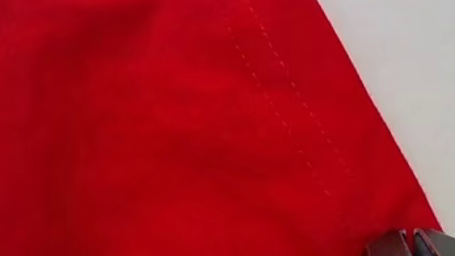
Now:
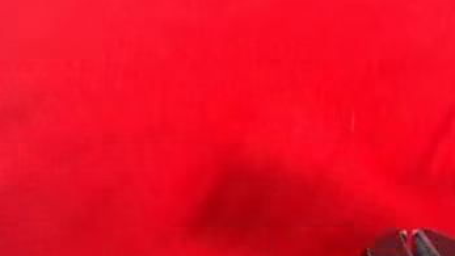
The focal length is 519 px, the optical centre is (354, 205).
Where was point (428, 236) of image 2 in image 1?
on the gripper
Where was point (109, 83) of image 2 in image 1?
out of view
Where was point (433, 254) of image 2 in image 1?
on the gripper
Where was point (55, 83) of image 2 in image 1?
out of view
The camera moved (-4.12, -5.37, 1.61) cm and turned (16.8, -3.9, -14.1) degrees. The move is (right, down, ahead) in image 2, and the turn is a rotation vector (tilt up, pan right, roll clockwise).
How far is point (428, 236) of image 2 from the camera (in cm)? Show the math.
In image 1: it moves with the camera, so can't triangulate
Estimated depth ≈ 8.5 cm
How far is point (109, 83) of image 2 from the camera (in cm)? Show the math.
In image 1: out of view, so can't triangulate
Estimated depth ≈ 12.9 cm
